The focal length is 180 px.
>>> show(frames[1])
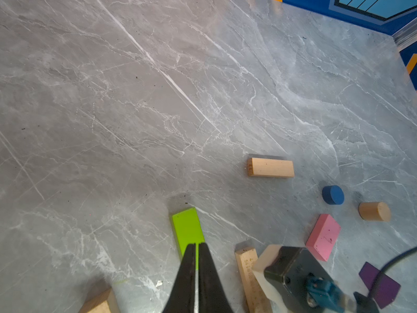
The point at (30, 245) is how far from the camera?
172 millimeters
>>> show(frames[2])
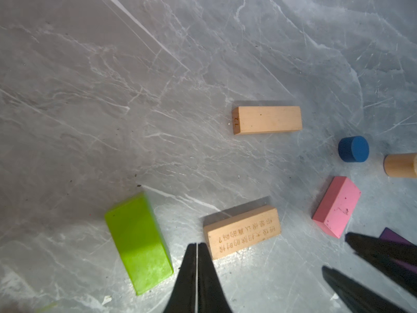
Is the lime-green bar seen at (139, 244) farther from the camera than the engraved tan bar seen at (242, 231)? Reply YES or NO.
NO
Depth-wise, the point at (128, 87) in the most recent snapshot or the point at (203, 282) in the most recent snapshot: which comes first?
the point at (203, 282) in the most recent snapshot
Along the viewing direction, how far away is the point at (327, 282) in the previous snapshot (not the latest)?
125 millimeters
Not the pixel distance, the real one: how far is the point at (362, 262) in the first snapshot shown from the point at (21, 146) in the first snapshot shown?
516 millimeters
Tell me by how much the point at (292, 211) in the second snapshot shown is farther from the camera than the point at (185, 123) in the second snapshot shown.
35 millimeters
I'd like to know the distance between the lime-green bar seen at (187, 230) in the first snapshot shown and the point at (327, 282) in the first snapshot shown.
129 millimeters
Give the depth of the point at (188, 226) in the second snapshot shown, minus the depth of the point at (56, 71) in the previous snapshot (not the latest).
-53 millimeters
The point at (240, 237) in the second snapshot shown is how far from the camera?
170 millimeters
